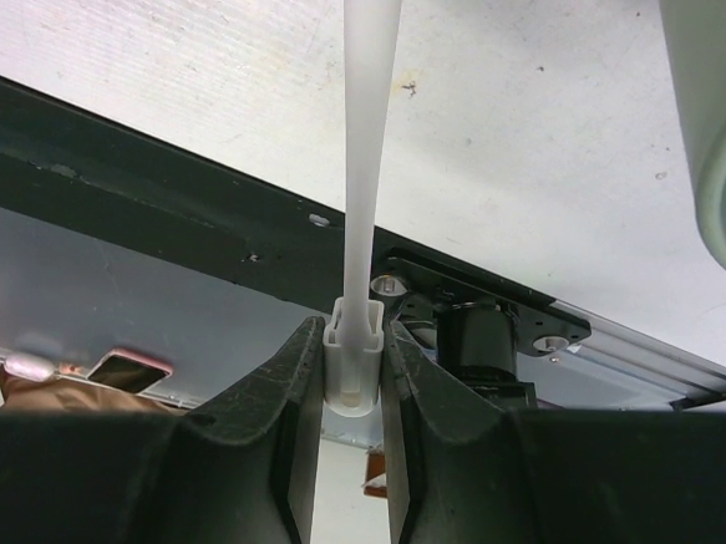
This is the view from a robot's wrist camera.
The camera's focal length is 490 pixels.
camera distance the spot at 395,233 minus the spot at 523,164 (m):
0.068
camera distance the spot at 460,300 minus the spot at 634,100 (m):
0.147
camera distance the spot at 437,250 minus the spot at 722,199 (m):
0.283
lens-to-spot at 288,157 distance (m):
0.288
3D distance between the spot at 523,164 and the spot at 437,250 (m):
0.098
Distance (the spot at 395,233, the spot at 722,199) (m):
0.272
